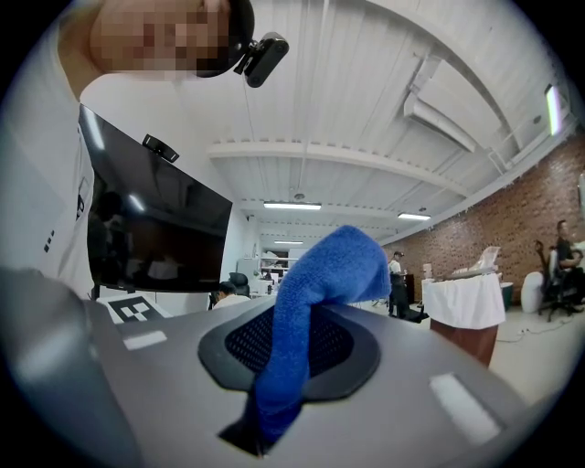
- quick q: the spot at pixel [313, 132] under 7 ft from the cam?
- Yes
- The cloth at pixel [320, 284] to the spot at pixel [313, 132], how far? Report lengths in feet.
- 6.6 ft
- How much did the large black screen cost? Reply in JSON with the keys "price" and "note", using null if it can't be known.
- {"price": null, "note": "The photo doesn't show what the screen cost, so I can't tell."}
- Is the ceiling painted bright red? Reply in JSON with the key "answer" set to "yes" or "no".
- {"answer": "no"}
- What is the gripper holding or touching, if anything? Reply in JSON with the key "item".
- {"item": "blue cloth"}
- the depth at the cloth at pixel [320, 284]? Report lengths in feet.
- 0.3 ft
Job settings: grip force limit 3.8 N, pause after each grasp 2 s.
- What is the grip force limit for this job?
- 3.8 N
